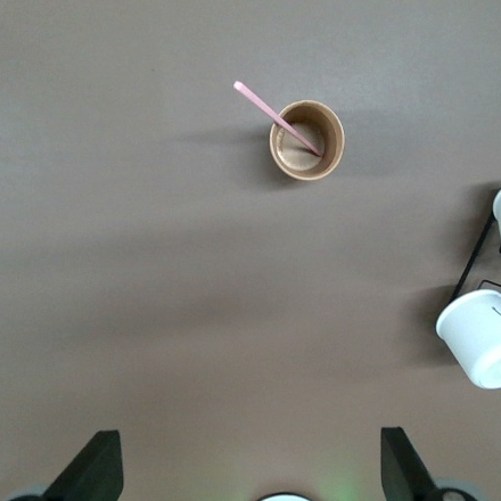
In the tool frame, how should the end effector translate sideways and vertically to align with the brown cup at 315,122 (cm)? Right by 5.5 cm, up by 19.6 cm.
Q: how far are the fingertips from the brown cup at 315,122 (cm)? Roughly 43.8 cm.
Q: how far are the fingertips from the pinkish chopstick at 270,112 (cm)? Roughly 34.6 cm.
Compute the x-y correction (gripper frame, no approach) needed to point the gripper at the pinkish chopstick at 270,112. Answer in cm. Right by 0.2 cm, up by 18.5 cm.
